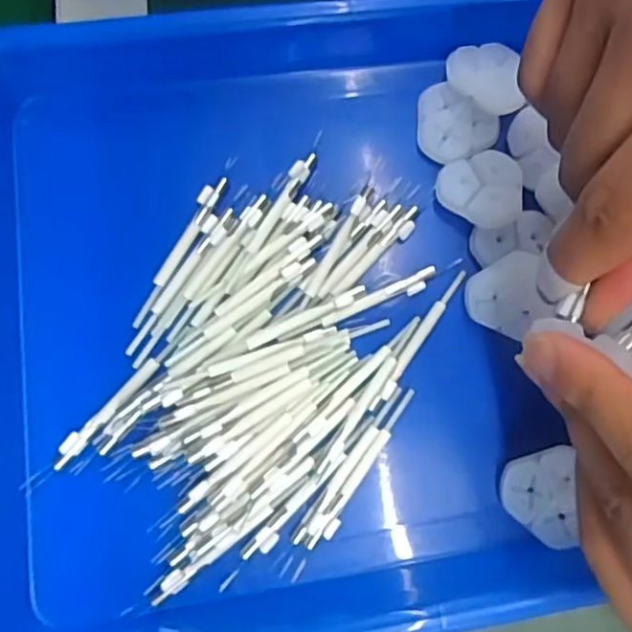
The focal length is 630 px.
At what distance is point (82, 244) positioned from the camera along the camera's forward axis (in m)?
0.287

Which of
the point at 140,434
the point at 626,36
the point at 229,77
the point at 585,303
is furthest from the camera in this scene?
the point at 229,77

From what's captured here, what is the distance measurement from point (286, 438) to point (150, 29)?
17.4 cm

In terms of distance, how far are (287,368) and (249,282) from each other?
3.8 cm

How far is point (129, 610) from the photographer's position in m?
0.248

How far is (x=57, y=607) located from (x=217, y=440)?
0.273 ft

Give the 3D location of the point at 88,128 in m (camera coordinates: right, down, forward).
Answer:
(-0.097, -0.082, 0.278)

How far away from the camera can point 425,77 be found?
0.283 metres

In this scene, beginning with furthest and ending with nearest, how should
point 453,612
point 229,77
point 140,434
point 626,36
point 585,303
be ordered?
point 229,77 > point 140,434 > point 453,612 > point 585,303 > point 626,36

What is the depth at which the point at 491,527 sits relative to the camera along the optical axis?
10.05 inches

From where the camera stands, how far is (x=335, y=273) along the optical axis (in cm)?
26.4

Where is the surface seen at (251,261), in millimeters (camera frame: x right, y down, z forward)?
(-25, -23, 259)

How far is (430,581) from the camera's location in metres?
0.241

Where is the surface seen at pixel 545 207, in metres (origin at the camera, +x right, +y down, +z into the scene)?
(0.098, -0.047, 0.258)

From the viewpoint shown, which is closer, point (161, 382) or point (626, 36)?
point (626, 36)

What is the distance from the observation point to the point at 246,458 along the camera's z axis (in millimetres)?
249

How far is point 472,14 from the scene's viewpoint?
26.2 cm

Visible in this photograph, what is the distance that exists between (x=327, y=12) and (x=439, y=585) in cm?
23.2

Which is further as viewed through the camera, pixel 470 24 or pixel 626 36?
pixel 470 24

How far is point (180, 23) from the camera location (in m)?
0.256

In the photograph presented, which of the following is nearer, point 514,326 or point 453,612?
point 453,612

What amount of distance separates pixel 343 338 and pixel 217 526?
0.084 m

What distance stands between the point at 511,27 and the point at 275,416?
198 mm
